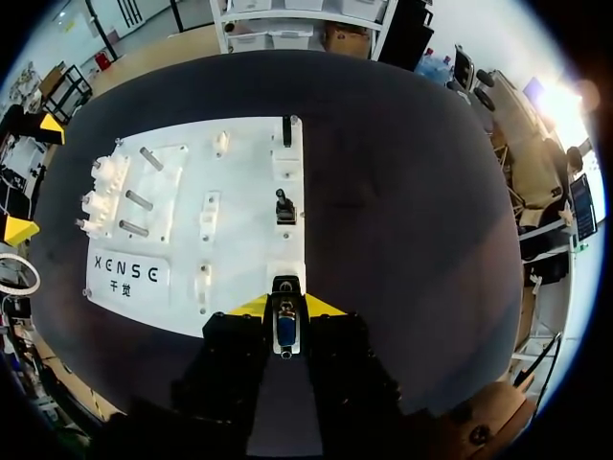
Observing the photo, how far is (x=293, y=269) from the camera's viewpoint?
180 mm

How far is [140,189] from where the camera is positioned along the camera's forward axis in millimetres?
194

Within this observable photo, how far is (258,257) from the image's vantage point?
18.4 cm

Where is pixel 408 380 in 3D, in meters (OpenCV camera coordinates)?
(0.132, 0.183, 0.154)

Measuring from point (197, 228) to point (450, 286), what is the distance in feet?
0.97

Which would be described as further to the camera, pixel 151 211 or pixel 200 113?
pixel 200 113

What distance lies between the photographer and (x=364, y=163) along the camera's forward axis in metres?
0.22

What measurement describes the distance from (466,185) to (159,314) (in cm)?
44.2

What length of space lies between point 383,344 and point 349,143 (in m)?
0.23

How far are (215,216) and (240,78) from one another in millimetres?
239

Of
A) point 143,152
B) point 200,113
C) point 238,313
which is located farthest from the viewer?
point 200,113

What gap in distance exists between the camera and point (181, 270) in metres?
0.18

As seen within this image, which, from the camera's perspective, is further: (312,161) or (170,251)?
(312,161)

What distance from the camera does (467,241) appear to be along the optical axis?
0.20 metres

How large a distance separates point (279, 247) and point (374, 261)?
0.10 meters

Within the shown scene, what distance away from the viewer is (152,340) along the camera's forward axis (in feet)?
0.51

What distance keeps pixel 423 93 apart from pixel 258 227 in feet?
1.33

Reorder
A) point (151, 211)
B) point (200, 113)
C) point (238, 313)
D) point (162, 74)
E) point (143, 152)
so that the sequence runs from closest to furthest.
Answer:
point (238, 313), point (143, 152), point (151, 211), point (200, 113), point (162, 74)

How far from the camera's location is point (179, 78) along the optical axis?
0.862 ft

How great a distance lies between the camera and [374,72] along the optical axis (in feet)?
0.93

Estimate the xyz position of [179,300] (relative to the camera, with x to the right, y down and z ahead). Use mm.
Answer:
(-115, 76, 169)

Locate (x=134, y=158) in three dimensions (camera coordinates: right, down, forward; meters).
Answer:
(-0.227, -0.093, 0.209)

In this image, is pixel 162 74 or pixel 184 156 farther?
pixel 162 74
